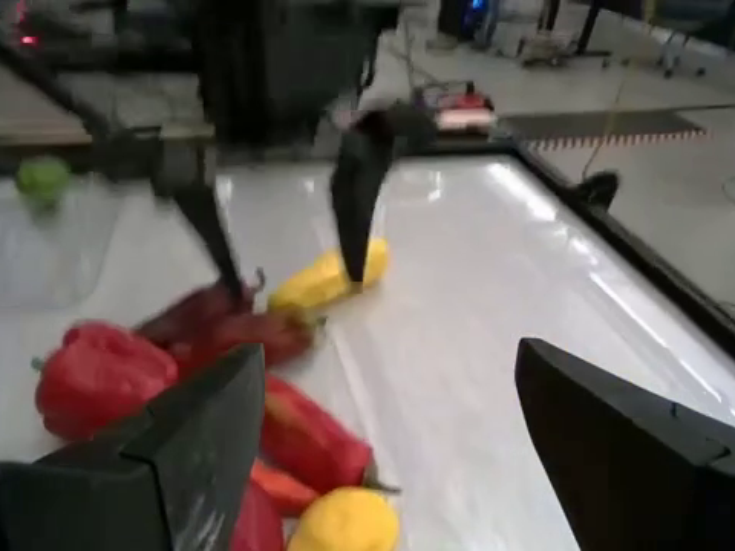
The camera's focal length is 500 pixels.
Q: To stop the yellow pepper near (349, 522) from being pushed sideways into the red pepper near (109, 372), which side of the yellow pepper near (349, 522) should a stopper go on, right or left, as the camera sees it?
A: Left.
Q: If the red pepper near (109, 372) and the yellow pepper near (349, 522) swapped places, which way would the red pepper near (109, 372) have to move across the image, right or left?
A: Right.
